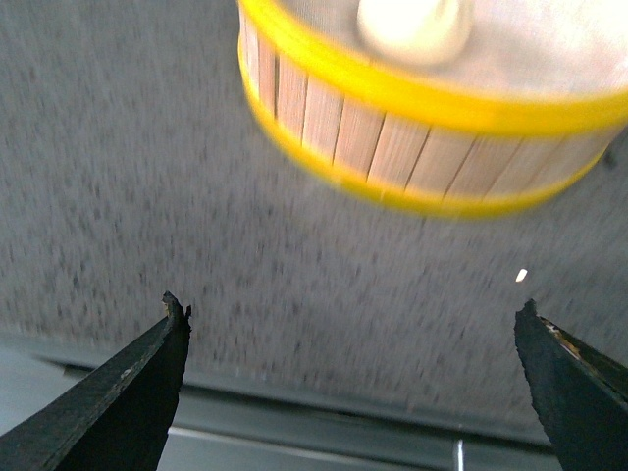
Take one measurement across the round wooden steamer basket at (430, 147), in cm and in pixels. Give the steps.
Physical span ~ 18.3 cm
Opposite edges: (243, 80), (589, 168)
Apparent span = sqrt((589 - 243)**2 + (168 - 80)**2) = 357 px
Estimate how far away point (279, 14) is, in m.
0.163
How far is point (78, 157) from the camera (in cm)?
19.1
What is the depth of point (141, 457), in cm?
7.8
